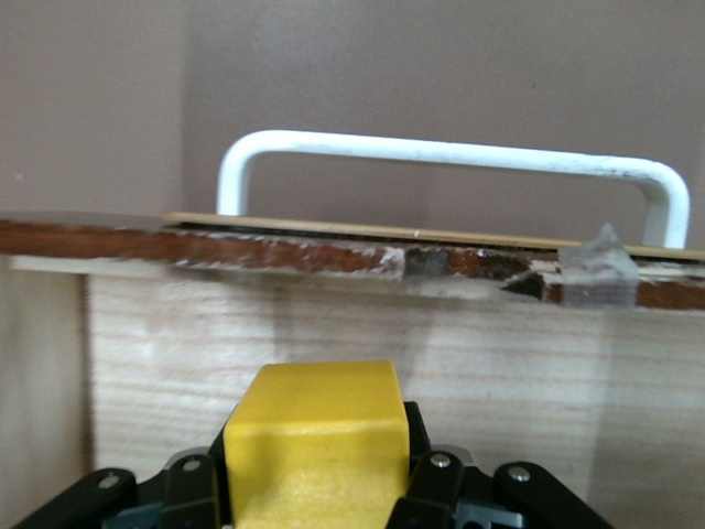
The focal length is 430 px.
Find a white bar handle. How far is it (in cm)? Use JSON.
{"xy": [664, 190], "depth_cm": 14.7}
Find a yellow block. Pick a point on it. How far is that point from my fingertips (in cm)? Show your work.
Where the fingertips would meet: pixel (327, 421), depth ≈ 16.4 cm
Yellow block: pixel (316, 435), depth ≈ 11.8 cm
Forward = object depth − fingertip depth = 11.8 − 16.4 = -4.6 cm
Right of the fingertips ≈ 0.0 cm
Down from the fingertips ≈ -1.3 cm
Total distance = √(forward² + right² + down²) = √((-4.6)² + 0.0² + (-1.3)²) = 4.8 cm
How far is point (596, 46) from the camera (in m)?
0.270
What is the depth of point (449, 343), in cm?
18.6
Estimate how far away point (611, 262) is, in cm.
11.5
